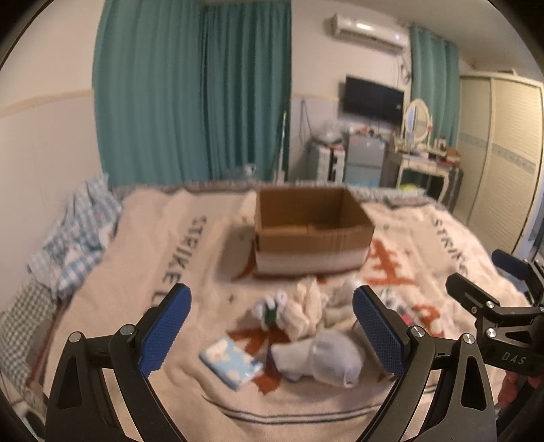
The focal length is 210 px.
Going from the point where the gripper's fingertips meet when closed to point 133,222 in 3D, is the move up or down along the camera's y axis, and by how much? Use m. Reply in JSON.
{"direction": "up", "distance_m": 0.050}

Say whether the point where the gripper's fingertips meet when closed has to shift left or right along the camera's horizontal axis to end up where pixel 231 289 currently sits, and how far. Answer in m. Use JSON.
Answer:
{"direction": "left", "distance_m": 0.070}

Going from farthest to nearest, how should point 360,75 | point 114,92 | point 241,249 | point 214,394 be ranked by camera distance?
1. point 360,75
2. point 114,92
3. point 241,249
4. point 214,394

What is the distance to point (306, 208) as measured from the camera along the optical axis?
1.668ft

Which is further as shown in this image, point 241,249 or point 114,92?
point 114,92

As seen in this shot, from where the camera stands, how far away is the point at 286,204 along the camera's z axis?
500 millimetres

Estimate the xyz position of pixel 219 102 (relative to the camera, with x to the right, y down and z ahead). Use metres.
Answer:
(-0.531, -1.338, 1.894)

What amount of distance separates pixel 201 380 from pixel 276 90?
233.3cm

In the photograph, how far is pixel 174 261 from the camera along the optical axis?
43.3 centimetres

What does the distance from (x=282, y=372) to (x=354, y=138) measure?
75.43 inches

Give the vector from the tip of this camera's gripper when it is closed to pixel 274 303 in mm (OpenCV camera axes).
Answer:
(8, 73, 161)

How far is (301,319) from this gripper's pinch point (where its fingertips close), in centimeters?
16.3

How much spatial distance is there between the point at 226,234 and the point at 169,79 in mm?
1403

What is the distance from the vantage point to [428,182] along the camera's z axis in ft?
6.596

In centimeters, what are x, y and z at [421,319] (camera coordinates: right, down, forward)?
(25.6, 15.5, 26.2)

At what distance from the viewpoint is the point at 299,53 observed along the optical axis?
5.235ft

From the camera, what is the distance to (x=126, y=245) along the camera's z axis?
38.6 centimetres

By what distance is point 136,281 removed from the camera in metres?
0.360

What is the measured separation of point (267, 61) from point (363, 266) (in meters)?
2.245

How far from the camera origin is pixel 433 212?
1.825ft

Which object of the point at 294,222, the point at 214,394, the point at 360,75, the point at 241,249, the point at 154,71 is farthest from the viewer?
the point at 360,75

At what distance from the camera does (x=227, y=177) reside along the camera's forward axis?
2.198 m

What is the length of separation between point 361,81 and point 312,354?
2.358 metres

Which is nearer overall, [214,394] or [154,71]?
[214,394]

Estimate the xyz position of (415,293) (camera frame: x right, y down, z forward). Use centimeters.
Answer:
(28.7, 12.8, 32.4)

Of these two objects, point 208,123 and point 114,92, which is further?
point 208,123

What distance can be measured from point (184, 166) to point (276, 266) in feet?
5.122
